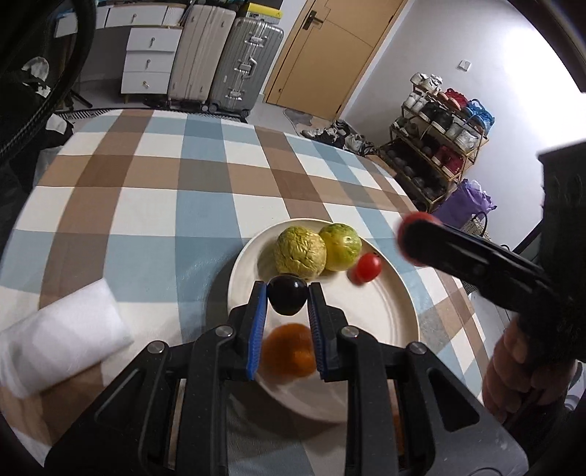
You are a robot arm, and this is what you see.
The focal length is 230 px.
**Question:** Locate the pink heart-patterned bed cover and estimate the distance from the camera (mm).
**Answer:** The camera can't see the pink heart-patterned bed cover from here.

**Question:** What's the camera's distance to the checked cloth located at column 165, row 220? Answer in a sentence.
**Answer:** The checked cloth located at column 165, row 220 appears at a camera distance of 201 millimetres.

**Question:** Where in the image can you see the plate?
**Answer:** column 384, row 322

